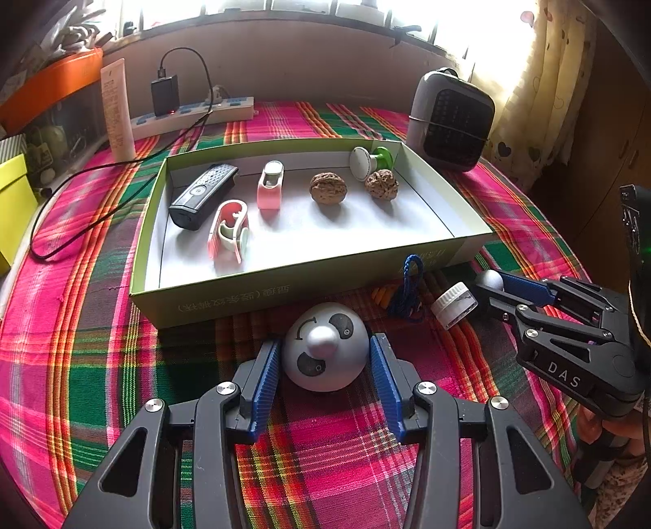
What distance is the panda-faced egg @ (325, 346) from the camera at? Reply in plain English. I'd estimate 10.7 cm.
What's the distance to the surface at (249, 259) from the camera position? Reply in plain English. Close to 15.7 cm.
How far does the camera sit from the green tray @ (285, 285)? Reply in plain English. I'd say 12.4 cm.
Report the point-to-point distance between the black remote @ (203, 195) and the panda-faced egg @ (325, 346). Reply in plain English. 13.3 cm or so.
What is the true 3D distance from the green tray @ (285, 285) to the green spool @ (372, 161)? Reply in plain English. Estimated: 15.9 cm.
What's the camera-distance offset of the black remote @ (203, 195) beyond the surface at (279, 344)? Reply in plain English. by 4.3 cm
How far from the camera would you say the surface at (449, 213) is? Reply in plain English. Looks like 20.3 cm.
